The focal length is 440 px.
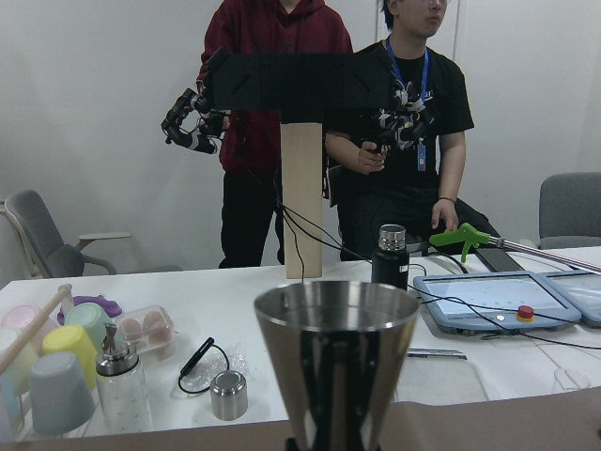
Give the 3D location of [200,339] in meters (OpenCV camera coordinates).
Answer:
(-0.203, 0.225, 0.882)

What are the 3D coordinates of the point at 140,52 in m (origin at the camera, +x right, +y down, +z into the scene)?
(-0.758, -0.831, 2.062)

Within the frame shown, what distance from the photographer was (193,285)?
111.0cm

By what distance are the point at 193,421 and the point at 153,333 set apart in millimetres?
213

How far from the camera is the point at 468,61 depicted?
2.288 metres

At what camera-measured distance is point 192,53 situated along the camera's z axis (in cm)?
209.7

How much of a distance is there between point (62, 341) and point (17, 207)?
992mm

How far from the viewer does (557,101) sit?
95.53 inches

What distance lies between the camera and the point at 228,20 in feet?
4.972

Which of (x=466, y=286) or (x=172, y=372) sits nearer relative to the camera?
(x=172, y=372)

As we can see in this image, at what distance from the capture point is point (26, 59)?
199.9cm

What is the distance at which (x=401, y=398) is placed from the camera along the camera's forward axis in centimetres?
66.3

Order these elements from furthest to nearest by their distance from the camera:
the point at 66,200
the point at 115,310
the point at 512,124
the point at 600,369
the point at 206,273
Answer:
the point at 512,124 → the point at 66,200 → the point at 206,273 → the point at 115,310 → the point at 600,369

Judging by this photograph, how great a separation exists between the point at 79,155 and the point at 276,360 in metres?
2.324

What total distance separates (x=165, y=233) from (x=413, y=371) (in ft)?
6.184

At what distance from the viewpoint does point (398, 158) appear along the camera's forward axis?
56.88 inches

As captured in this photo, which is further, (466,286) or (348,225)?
(348,225)

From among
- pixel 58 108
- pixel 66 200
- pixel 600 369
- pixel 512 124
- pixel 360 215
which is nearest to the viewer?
pixel 600 369

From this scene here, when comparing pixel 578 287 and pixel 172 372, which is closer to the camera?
pixel 172 372

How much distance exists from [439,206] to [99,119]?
166.7cm

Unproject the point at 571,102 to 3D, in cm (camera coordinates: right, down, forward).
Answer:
(151.7, -70.2, 244.0)

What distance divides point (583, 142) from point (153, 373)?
2.680 m

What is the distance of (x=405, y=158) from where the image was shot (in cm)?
145.1
